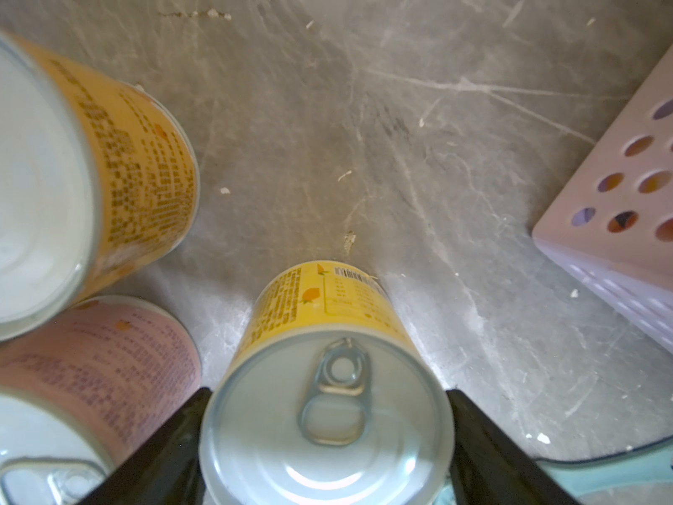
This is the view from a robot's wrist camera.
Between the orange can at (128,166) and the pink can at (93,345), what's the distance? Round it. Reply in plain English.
roughly 0.06 m
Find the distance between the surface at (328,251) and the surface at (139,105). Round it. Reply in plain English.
Around 0.09 m.
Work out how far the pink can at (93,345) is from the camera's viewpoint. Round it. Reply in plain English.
It's roughly 0.10 m from the lens.
